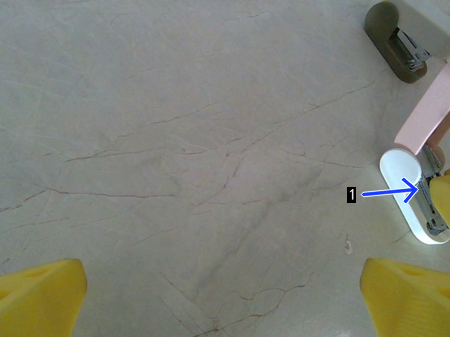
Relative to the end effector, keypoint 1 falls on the right.
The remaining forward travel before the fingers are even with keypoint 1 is 3.1 in.
